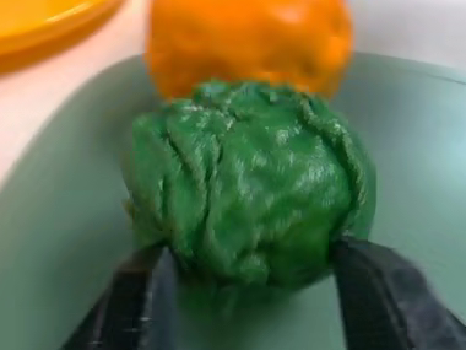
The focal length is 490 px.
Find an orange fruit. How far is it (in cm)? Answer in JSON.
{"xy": [248, 7], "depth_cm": 14.3}
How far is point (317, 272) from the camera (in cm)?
10.1
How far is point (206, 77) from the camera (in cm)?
15.4
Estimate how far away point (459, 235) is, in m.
0.150
